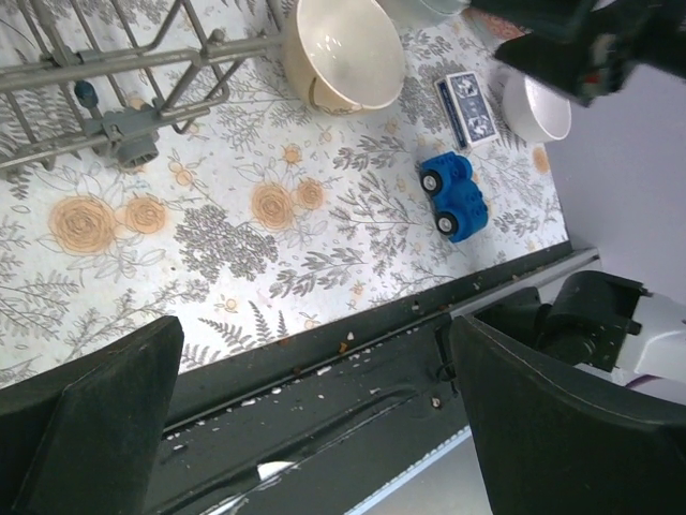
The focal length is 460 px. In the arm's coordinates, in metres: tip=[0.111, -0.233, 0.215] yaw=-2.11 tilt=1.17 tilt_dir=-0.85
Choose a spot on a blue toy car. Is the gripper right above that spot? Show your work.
Blue toy car: pixel (461, 209)
Spot straight below the gripper: (142, 337)
Offset right in the image ≈ 0.308 m
Offset up in the image ≈ 0.140 m
Image right, in the arm's axes = (cos(yaw), sin(yaw)) = (cos(-2.11), sin(-2.11)) = (-0.513, -0.858)
Image up, in the arm's axes = (-sin(yaw), cos(yaw)) = (0.858, -0.513)
Move = offset right × image right + offset up × image up = 0.308 × (-0.513, -0.858) + 0.140 × (0.858, -0.513) = (-0.038, -0.336) m
Goal = tip + move = (0.111, -0.233) + (-0.038, -0.336) = (0.073, -0.569) m
Distance to move = √((-0.038)² + (-0.336)²) = 0.338 m
Lined up (within 0.02 m)? 0.338 ≥ 0.02, so no
